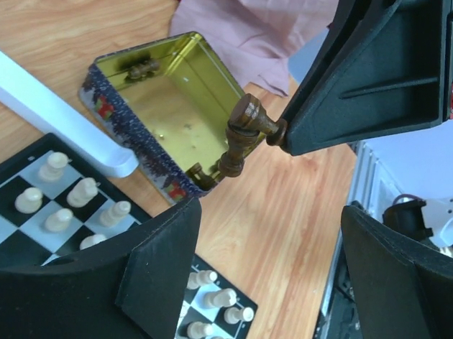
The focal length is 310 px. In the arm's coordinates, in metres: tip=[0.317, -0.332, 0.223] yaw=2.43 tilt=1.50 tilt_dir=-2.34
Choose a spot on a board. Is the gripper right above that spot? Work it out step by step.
Board: pixel (6, 240)
Going straight down, the gripper lands at: (119, 286)
Error right in the image ≈ -0.095 m
Error up in the image ≈ 0.013 m
Image right, in the arm's axes = (cos(yaw), sin(yaw)) = (cos(2.43), sin(2.43)) = (-0.757, 0.653)
Image up, in the arm's axes = (-sin(yaw), cos(yaw)) = (-0.653, -0.757)
Move = error right × image right + error up × image up = -0.095 × (-0.757, 0.653) + 0.013 × (-0.653, -0.757) = (0.063, -0.072) m
Goal = tip + move = (0.317, -0.332) + (0.063, -0.072) = (0.380, -0.404) m
Length of the move = √(0.063² + (-0.072)²) = 0.096 m
Lined up (within 0.02 m)? 0.096 ≥ 0.02, so no
